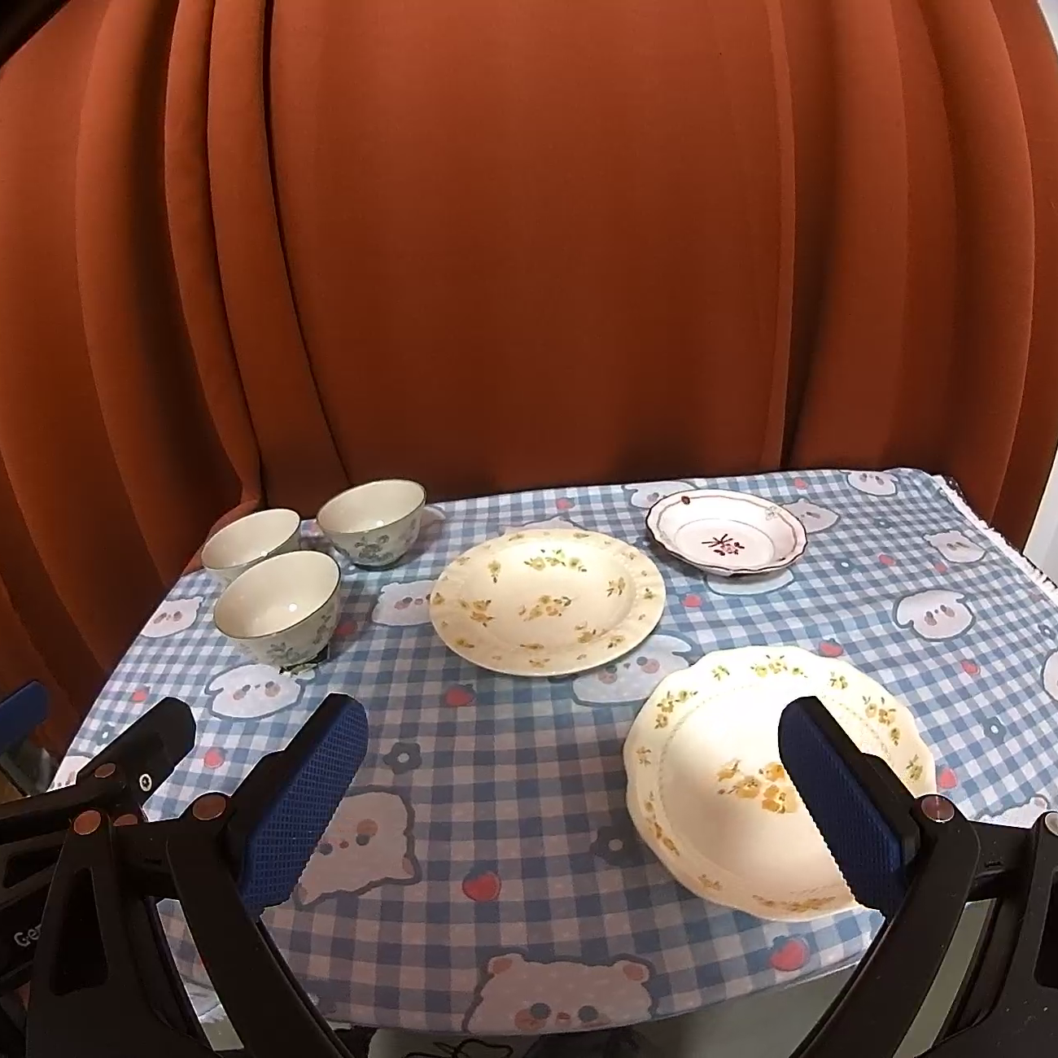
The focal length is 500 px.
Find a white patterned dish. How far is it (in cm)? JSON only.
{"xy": [532, 601], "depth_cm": 46.9}
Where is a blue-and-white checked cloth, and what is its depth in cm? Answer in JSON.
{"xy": [504, 902], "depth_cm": 24.0}
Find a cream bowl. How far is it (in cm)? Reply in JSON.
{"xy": [279, 611], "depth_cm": 41.8}
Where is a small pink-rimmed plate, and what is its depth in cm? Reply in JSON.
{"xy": [731, 534], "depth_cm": 55.8}
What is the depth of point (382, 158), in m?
0.39
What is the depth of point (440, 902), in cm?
23.8
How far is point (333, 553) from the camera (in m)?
0.56
